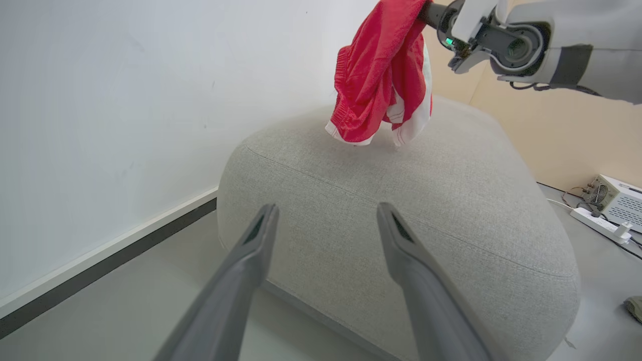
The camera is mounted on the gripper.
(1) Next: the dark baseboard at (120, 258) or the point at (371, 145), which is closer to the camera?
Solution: the point at (371, 145)
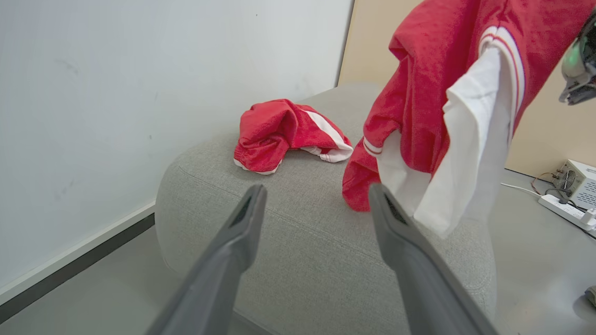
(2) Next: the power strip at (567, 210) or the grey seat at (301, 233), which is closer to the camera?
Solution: the grey seat
